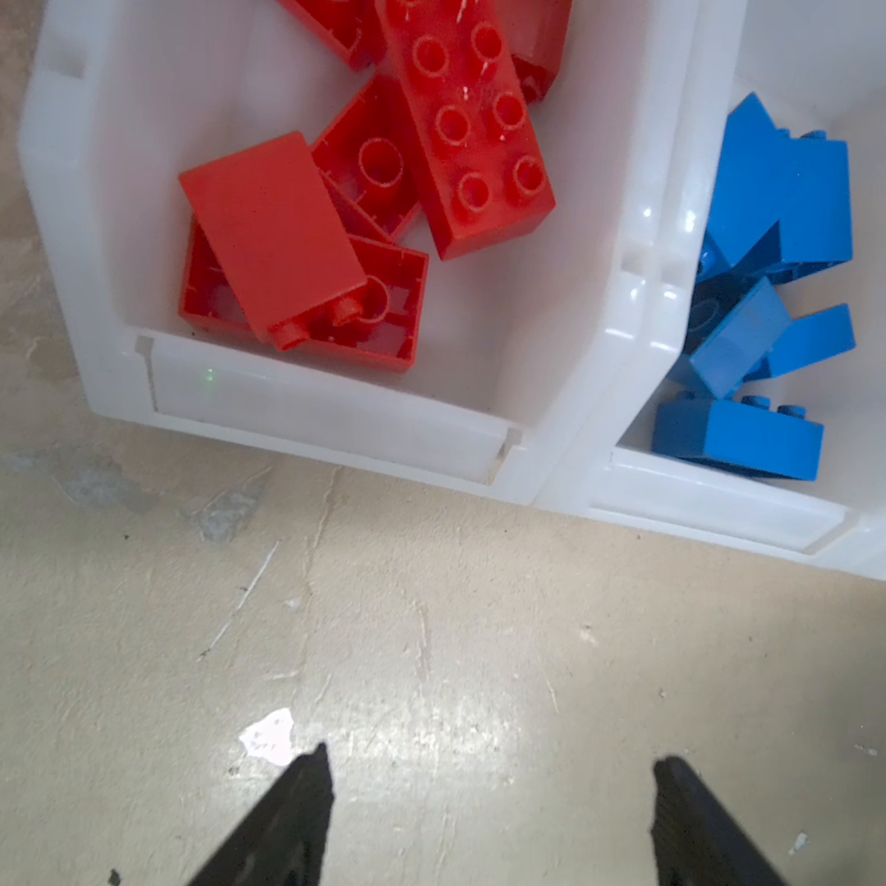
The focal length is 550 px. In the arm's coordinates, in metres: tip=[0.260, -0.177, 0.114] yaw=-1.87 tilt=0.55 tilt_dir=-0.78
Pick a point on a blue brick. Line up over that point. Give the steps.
Blue brick: pixel (731, 436)
Going straight down, the gripper lands at: (403, 638)
Gap right in the picture ≈ 0.103 m
Gap up in the picture ≈ 0.065 m
Picture right, in the arm's axes = (cos(yaw), sin(yaw)) = (cos(-1.87), sin(-1.87)) = (-0.295, -0.956)
Picture up, in the arm's axes = (-sin(yaw), cos(yaw)) = (0.956, -0.295)
Move = gap right * picture right + gap up * picture up = 0.103 * (-0.295, -0.956) + 0.065 * (0.956, -0.295) = (0.032, -0.118) m
Target = tip + move = (0.260, -0.177) + (0.032, -0.118) = (0.292, -0.295) m
Length of the move = sqrt(0.032^2 + (-0.118)^2) = 0.122 m
Lined up to begin with (within 0.02 m)? 0.122 >= 0.02, so no
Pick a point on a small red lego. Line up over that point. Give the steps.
Small red lego: pixel (474, 155)
Going straight down, the gripper lands at: (403, 638)
Gap right in the picture ≈ 0.012 m
Gap up in the picture ≈ 0.132 m
Picture right, in the arm's axes = (cos(yaw), sin(yaw)) = (cos(-1.87), sin(-1.87)) = (-0.295, -0.956)
Picture up, in the arm's axes = (-sin(yaw), cos(yaw)) = (0.956, -0.295)
Move = gap right * picture right + gap up * picture up = 0.012 * (-0.295, -0.956) + 0.132 * (0.956, -0.295) = (0.123, -0.050) m
Target = tip + move = (0.260, -0.177) + (0.123, -0.050) = (0.383, -0.227) m
Length of the move = sqrt(0.123^2 + (-0.050)^2) = 0.133 m
Lined up to begin with (within 0.02 m)? 0.133 >= 0.02, so no
